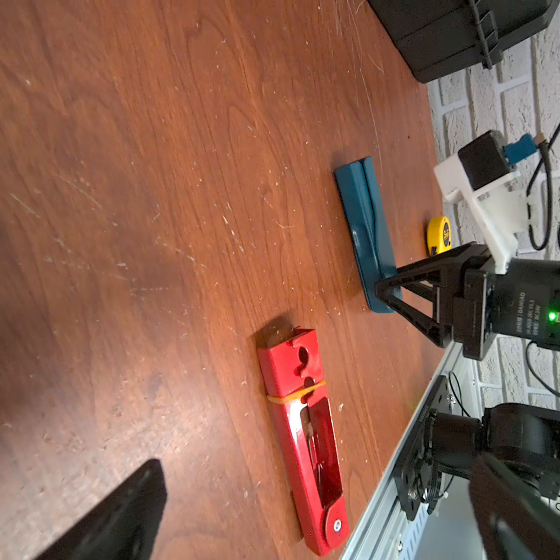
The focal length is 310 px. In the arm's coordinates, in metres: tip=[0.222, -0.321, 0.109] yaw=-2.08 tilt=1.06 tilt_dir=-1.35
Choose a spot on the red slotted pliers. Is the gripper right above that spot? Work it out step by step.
Red slotted pliers: pixel (302, 437)
Spot straight below the gripper: (161, 417)
Offset right in the picture ≈ 0.086 m
Offset up in the picture ≈ -0.024 m
Picture right, in the arm's axes = (cos(yaw), sin(yaw)) = (cos(-2.08), sin(-2.08)) = (-0.487, -0.873)
Picture up, in the arm's axes = (-sin(yaw), cos(yaw)) = (0.873, -0.487)
Move = offset right × picture right + offset up × picture up = 0.086 × (-0.487, -0.873) + (-0.024) × (0.873, -0.487) = (-0.063, -0.063) m
Target = tip + move = (0.222, -0.321) + (-0.063, -0.063) = (0.159, -0.384) m
Distance to move = √((-0.063)² + (-0.063)²) = 0.089 m
Lined up (within 0.02 m)? 0.089 ≥ 0.02, so no
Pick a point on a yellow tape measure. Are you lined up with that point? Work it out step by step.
Yellow tape measure: pixel (438, 234)
Spot straight below the gripper: (161, 417)
Offset right in the picture ≈ 0.385 m
Offset up in the picture ≈ 0.178 m
Picture right, in the arm's axes = (cos(yaw), sin(yaw)) = (cos(-2.08), sin(-2.08)) = (-0.487, -0.873)
Picture up, in the arm's axes = (-sin(yaw), cos(yaw)) = (0.873, -0.487)
Move = offset right × picture right + offset up × picture up = 0.385 × (-0.487, -0.873) + 0.178 × (0.873, -0.487) = (-0.032, -0.423) m
Target = tip + move = (0.222, -0.321) + (-0.032, -0.423) = (0.190, -0.744) m
Distance to move = √((-0.032)² + (-0.423)²) = 0.424 m
Lined up (within 0.02 m)? 0.424 ≥ 0.02, so no
